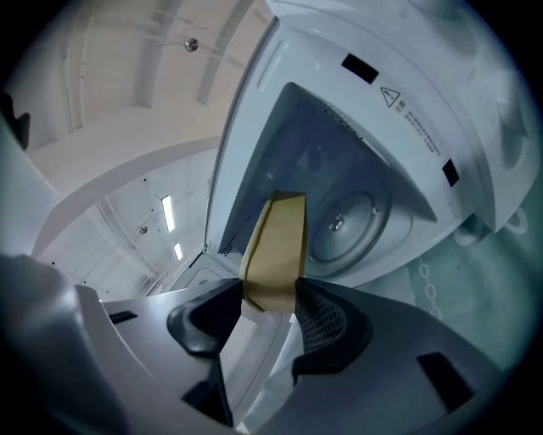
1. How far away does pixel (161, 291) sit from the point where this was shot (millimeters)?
3778 mm.
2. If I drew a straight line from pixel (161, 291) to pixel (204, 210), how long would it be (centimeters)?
411.9 cm.
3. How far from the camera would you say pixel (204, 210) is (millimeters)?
5909 mm.
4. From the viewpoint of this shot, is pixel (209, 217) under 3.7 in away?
Nope.
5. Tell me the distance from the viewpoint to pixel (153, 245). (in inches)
137.8 in.
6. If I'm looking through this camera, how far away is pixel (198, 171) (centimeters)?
398.9 cm.
